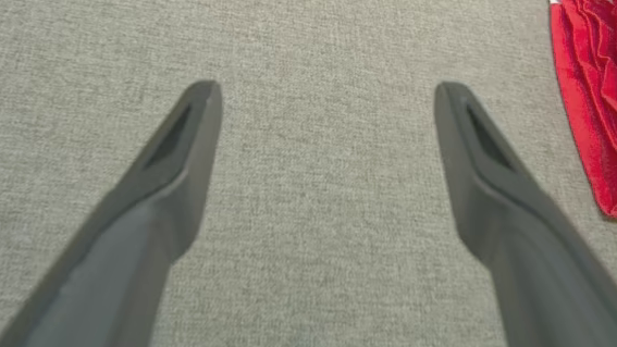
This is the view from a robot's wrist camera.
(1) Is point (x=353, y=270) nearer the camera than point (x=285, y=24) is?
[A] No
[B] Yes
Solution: B
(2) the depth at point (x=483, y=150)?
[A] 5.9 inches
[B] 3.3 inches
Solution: B
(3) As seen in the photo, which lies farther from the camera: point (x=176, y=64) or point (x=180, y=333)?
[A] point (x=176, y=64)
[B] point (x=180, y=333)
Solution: A
